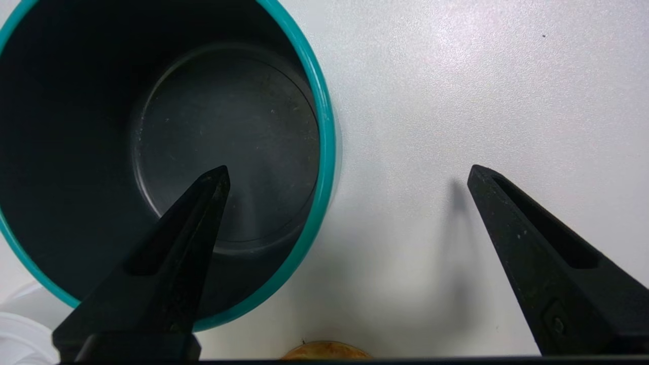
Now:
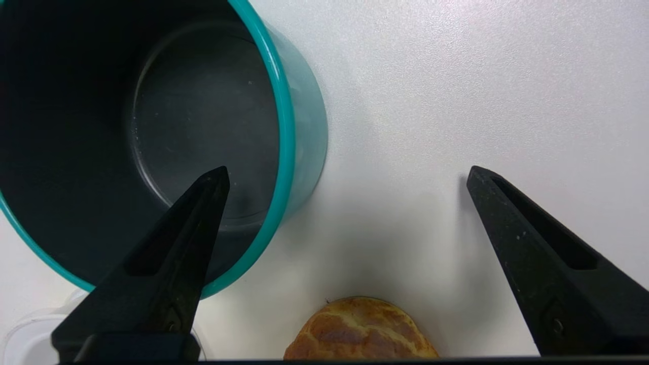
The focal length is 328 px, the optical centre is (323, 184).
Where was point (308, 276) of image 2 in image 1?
[288, 312]
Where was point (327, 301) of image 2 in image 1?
[303, 341]
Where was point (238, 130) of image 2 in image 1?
[248, 153]
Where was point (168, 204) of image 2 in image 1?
[159, 213]
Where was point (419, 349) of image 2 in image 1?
out of view
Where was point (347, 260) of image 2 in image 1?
[331, 303]
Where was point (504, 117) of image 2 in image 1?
hidden
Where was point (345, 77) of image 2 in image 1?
[366, 127]
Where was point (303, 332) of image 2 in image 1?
out of view
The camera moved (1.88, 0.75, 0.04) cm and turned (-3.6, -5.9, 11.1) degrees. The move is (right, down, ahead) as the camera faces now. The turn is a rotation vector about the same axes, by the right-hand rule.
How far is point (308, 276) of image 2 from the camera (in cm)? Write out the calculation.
Match in image 1: (288, 312)
Lens distortion: small
Without the rotation = (288, 312) rotated by (3.6, 5.9, -11.1) degrees = (345, 290)
Shift in x = 345 - 308 = 37 px
Pixels from centre = 345 - 323 = 22 px
Depth = (focal length · move right - pixels from centre · move ahead) / shift = (328 · 1.88 - 22 · 0.04) / 37 = (616.64 - 0.88) / 37 = 615.76 / 37 = 16.6 cm
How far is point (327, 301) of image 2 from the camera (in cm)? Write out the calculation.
Match in image 1: (303, 341)
Lens distortion: small
Without the rotation = (303, 341) rotated by (3.6, 5.9, -11.1) degrees = (365, 315)
Shift in x = 365 - 327 = 38 px
Pixels from centre = 365 - 323 = 42 px
Depth = (focal length · move right - pixels from centre · move ahead) / shift = (328 · 1.88 - 42 · 0.04) / 38 = (616.64 - 1.68) / 38 = 614.96 / 38 = 16.2 cm
